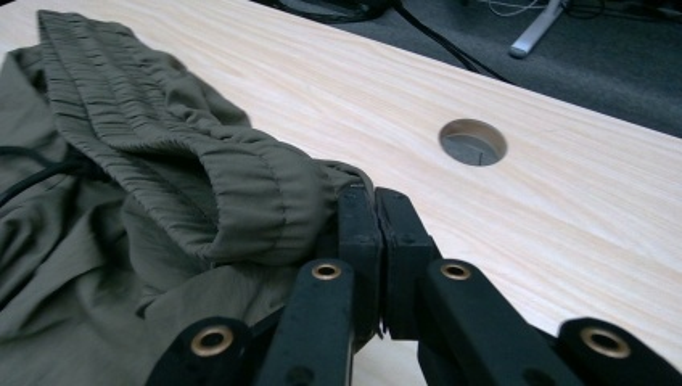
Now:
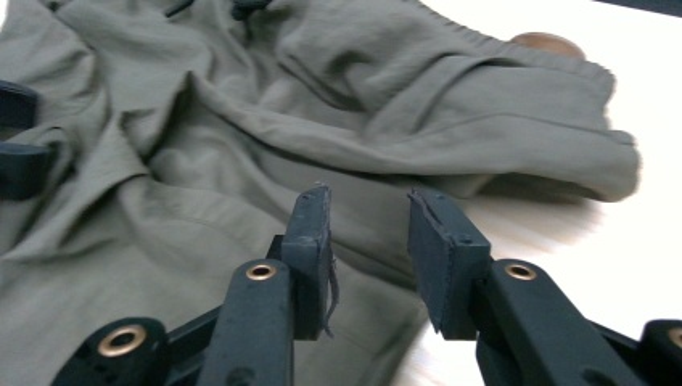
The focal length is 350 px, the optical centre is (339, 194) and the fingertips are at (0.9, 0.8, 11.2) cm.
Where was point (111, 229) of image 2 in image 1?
[67, 311]
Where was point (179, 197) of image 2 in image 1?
[130, 281]
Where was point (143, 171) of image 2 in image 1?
[101, 264]
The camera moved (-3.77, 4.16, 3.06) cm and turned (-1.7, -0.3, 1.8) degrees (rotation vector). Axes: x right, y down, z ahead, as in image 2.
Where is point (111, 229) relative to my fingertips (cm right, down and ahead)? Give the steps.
Match in image 1: (67, 311)
Lens distortion: small
Without the rotation = (67, 311) rotated by (1.7, 0.3, -1.8) degrees = (76, 307)
Disparity in y = 307 - 229 = 78 px
Pixels from centre = 307 - 194 = 113 px
Depth = (focal length * move down - pixels from centre * move ahead) / disparity = (350 * 4.16 - 113 * 3.06) / 78 = (1456 - 345.78) / 78 = 1110.22 / 78 = 14.2 cm
Right of the camera = (x - centre x) * depth / focal length = (111 - 339) * 14.2 / 350 = -9.3 cm
Down from the camera = (y - centre y) * depth / focal length = (229 - 194) * 14.2 / 350 = 1.4 cm
Offset = (right, down, depth) - fingertips = (-9.3, 1.4, 14.2) - (0.9, 0.8, 11.2) = (-10.2, 0.6, 3.0) cm
If I closed now, would that point be between the fingertips? no
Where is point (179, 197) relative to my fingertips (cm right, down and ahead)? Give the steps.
Match in image 1: (130, 281)
Lens distortion: small
Without the rotation = (130, 281) rotated by (1.7, 0.3, -1.8) degrees = (137, 276)
Disparity in y = 276 - 197 = 79 px
Pixels from centre = 276 - 194 = 82 px
Depth = (focal length * move down - pixels from centre * move ahead) / disparity = (350 * 4.16 - 82 * 3.06) / 79 = (1456 - 250.92) / 79 = 1205.08 / 79 = 15.3 cm
Right of the camera = (x - centre x) * depth / focal length = (179 - 339) * 15.3 / 350 = -7.0 cm
Down from the camera = (y - centre y) * depth / focal length = (197 - 194) * 15.3 / 350 = 0.1 cm
Offset = (right, down, depth) - fingertips = (-7.0, 0.1, 15.3) - (0.9, 0.8, 11.2) = (-7.9, -0.7, 4.1) cm
If I closed now, would that point be between the fingertips? no
